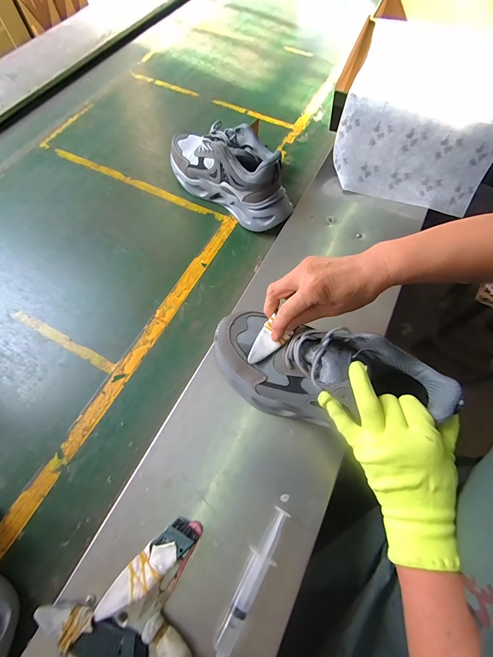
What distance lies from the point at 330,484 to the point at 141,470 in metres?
0.25

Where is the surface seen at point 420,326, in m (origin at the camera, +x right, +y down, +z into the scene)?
(0.725, -0.010, 1.207)

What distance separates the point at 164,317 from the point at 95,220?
0.29m

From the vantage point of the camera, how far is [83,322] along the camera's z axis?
1.682ft

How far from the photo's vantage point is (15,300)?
53.0cm

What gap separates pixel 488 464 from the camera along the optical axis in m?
0.26

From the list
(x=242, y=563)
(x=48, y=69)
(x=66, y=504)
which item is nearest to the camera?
(x=242, y=563)

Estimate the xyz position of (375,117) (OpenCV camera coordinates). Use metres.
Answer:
(0.249, -0.405, 0.555)

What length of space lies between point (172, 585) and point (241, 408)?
21.1cm

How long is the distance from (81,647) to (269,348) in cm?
37.3

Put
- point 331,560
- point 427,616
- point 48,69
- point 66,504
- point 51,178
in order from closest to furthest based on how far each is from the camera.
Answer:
point 427,616
point 66,504
point 331,560
point 51,178
point 48,69

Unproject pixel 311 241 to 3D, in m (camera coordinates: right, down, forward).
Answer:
(0.124, -0.167, 0.554)

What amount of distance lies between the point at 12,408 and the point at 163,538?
31.6cm

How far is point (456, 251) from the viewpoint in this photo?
31.6 cm

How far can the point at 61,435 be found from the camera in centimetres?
43.0

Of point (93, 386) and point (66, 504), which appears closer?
point (66, 504)

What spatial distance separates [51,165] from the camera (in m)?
0.68

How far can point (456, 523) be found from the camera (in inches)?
10.72

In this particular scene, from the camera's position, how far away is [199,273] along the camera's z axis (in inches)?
22.09

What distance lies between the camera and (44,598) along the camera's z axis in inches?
13.43

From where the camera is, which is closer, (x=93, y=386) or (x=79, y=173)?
(x=93, y=386)

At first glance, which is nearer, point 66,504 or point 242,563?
point 242,563

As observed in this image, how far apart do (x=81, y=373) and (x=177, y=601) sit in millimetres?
335
